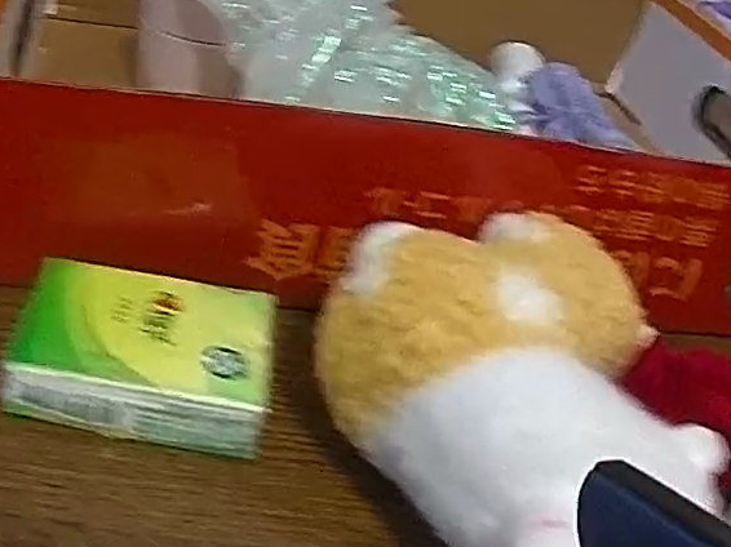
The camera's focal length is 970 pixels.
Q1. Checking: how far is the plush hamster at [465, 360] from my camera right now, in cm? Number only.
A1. 21.6

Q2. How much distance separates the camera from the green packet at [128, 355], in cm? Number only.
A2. 24.2

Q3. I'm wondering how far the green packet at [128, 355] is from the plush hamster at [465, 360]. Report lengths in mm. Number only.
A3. 84

